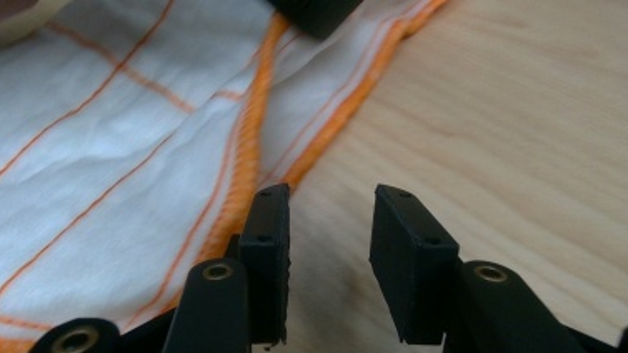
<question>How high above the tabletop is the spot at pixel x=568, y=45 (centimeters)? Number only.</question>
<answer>0.0</answer>
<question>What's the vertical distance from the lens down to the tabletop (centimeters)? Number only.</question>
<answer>11.4</answer>
